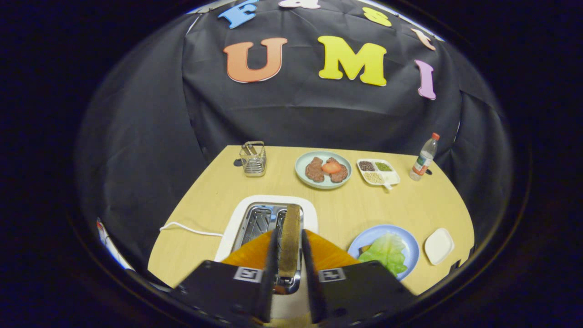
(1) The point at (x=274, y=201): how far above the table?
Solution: 17.2 cm.
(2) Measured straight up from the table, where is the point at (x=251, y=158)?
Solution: 7.8 cm.
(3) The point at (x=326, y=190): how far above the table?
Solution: 0.0 cm.
